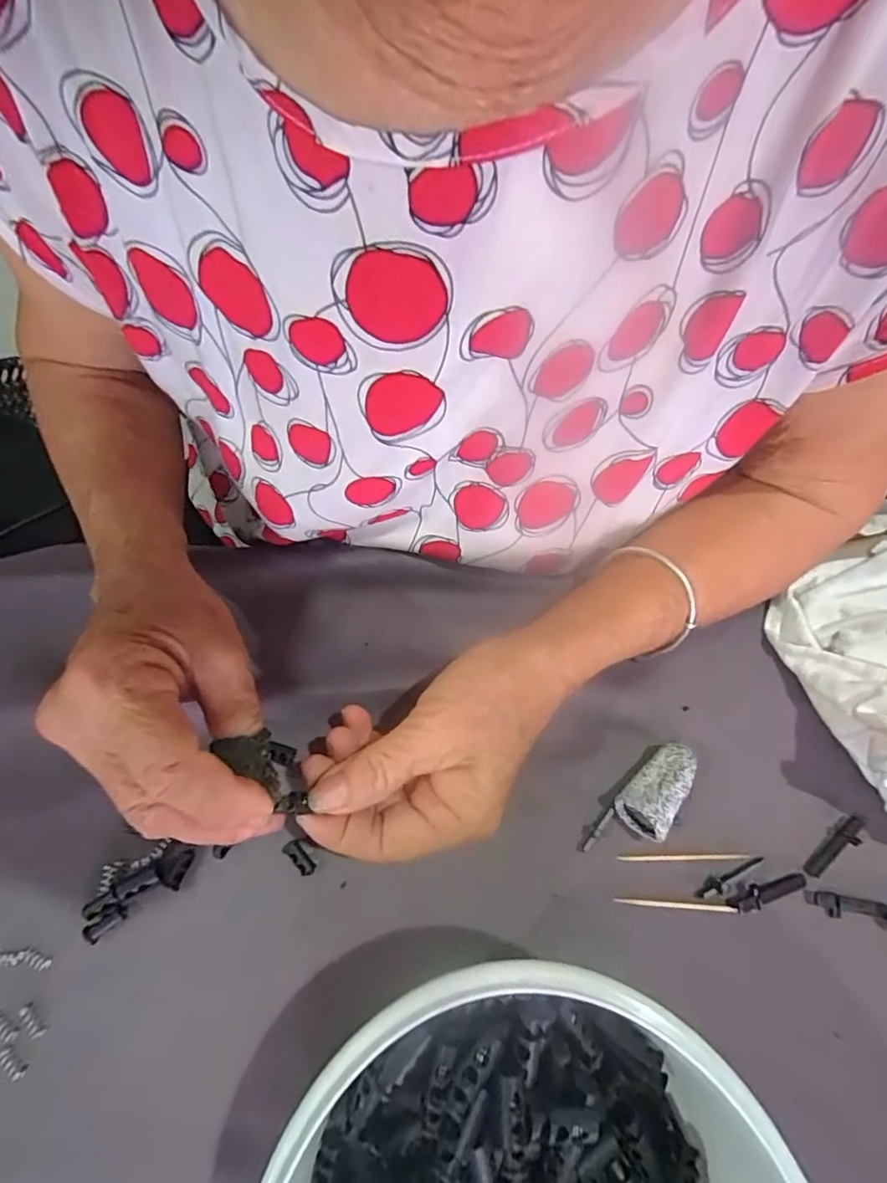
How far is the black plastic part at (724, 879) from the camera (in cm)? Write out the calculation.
Edge pixels: (696, 890), (762, 861)
True span ≈ 3.3 cm
Apparent span = sqrt((762 - 696)^2 + (890 - 861)^2) = 72 px
Focal length ≈ 540 px
Distance from the camera = focal length * true span / apparent span = 540 * 3.3 / 72 = 24.8 cm
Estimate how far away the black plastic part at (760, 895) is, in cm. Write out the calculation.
Edge pixels: (724, 902), (806, 884)
True span ≈ 3.8 cm
Apparent span = sqrt((806 - 724)^2 + (902 - 884)^2) = 84 px
Distance from the camera = focal length * true span / apparent span = 540 * 3.8 / 84 = 24.4 cm
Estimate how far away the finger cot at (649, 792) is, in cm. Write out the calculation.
Edge pixels: (678, 743), (632, 833)
True span ≈ 4.8 cm
Apparent span = sqrt((678 - 632)^2 + (833 - 743)^2) = 101 px
Distance from the camera = focal length * true span / apparent span = 540 * 4.8 / 101 = 25.7 cm
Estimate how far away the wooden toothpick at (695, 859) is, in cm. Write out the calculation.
Edge pixels: (616, 857), (758, 857)
True span ≈ 6.7 cm
Apparent span = 758 - 616 = 142 px
Distance from the camera = focal length * true span / apparent span = 540 * 6.7 / 142 = 25.5 cm
